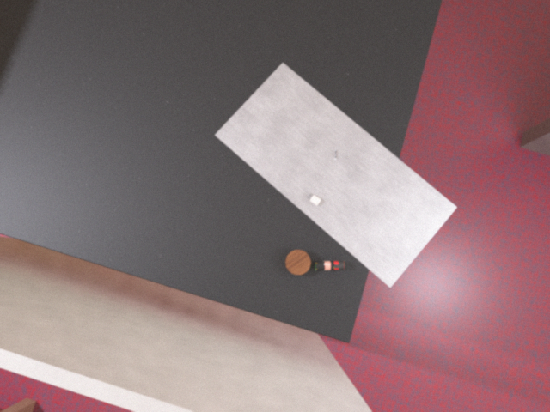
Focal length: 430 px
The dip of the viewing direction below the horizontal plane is 82 degrees.
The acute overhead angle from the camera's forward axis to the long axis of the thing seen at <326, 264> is 87 degrees.
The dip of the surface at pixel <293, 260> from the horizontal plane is 0 degrees.
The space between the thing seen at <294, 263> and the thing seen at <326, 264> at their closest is 1.2cm.
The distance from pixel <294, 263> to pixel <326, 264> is 7.7cm.
